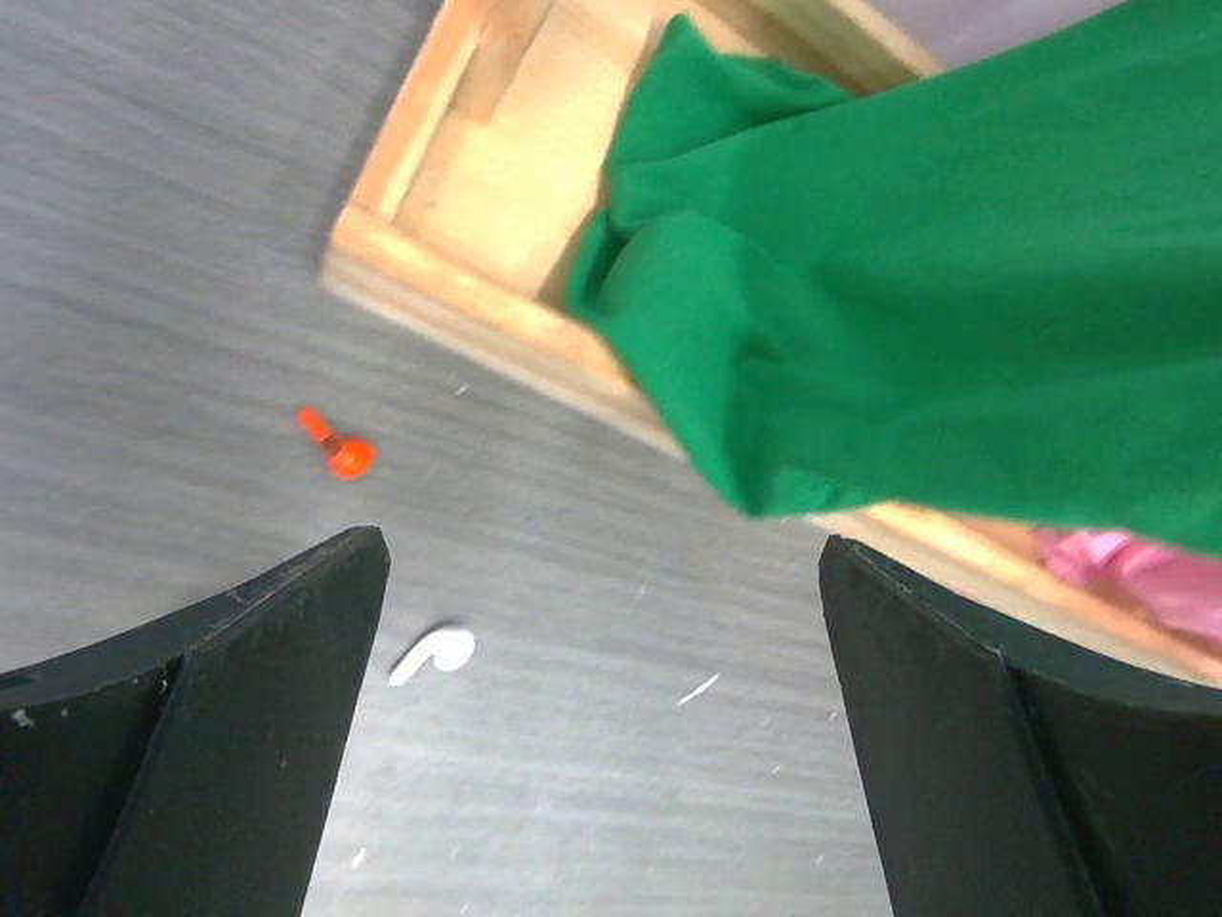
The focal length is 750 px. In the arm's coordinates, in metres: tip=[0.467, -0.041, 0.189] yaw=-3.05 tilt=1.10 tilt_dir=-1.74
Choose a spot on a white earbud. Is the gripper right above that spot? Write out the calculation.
White earbud: pixel (432, 654)
Where the gripper would land: (413, 561)
Gap right in the picture ≈ 0.010 m
Gap up in the picture ≈ -0.036 m
Picture right, in the arm's axes = (cos(yaw), sin(yaw)) = (cos(-3.05), sin(-3.05)) = (-0.996, -0.091)
Picture up, in the arm's axes = (-sin(yaw), cos(yaw)) = (0.091, -0.996)
Move = gap right * picture right + gap up * picture up = 0.010 * (-0.996, -0.091) + (-0.036) * (0.091, -0.996) = (-0.013, 0.035) m
Target = tip + move = (0.467, -0.041) + (-0.013, 0.035) = (0.454, -0.006) m
Distance to move = sqrt((-0.013)^2 + 0.035^2) = 0.037 m
Lined up (within 0.02 m)? 0.037 >= 0.02, so no
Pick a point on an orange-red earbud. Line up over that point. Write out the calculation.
Orange-red earbud: pixel (340, 449)
Where the gripper would land: (413, 561)
Gap right in the picture ≈ -0.031 m
Gap up in the picture ≈ 0.041 m
Picture right, in the arm's axes = (cos(yaw), sin(yaw)) = (cos(-3.05), sin(-3.05)) = (-0.996, -0.091)
Picture up, in the arm's axes = (-sin(yaw), cos(yaw)) = (0.091, -0.996)
Move = gap right * picture right + gap up * picture up = -0.031 * (-0.996, -0.091) + 0.041 * (0.091, -0.996) = (0.035, -0.038) m
Target = tip + move = (0.467, -0.041) + (0.035, -0.038) = (0.502, -0.079) m
Distance to move = sqrt(0.035^2 + (-0.038)^2) = 0.052 m
Lined up already (within 0.02 m)? 0.052 >= 0.02, so no
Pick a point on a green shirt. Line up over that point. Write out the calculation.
Green shirt: pixel (898, 287)
Where the gripper would land: (413, 561)
Gap right in the picture ≈ 0.155 m
Gap up in the picture ≈ 0.105 m
Picture right, in the arm's axes = (cos(yaw), sin(yaw)) = (cos(-3.05), sin(-3.05)) = (-0.996, -0.091)
Picture up, in the arm's axes = (-sin(yaw), cos(yaw)) = (0.091, -0.996)
Move = gap right * picture right + gap up * picture up = 0.155 * (-0.996, -0.091) + 0.105 * (0.091, -0.996) = (-0.145, -0.119) m
Target = tip + move = (0.467, -0.041) + (-0.145, -0.119) = (0.322, -0.160) m
Distance to move = sqrt((-0.145)^2 + (-0.119)^2) = 0.188 m
Lined up already (within 0.02 m)? 0.188 >= 0.02, so no
